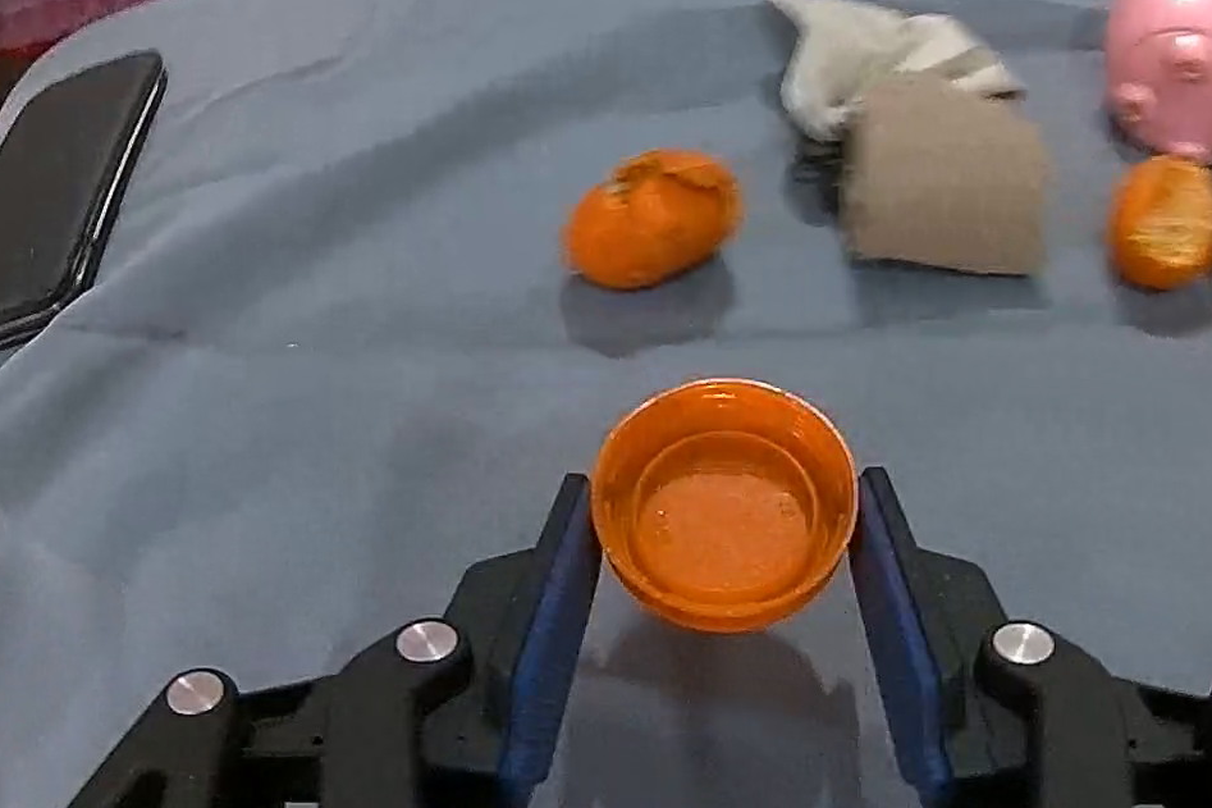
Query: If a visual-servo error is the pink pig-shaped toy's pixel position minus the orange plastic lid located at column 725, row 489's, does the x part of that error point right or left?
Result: right
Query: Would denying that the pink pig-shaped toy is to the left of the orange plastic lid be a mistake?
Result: no
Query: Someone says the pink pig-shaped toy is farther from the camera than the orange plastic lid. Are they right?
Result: yes
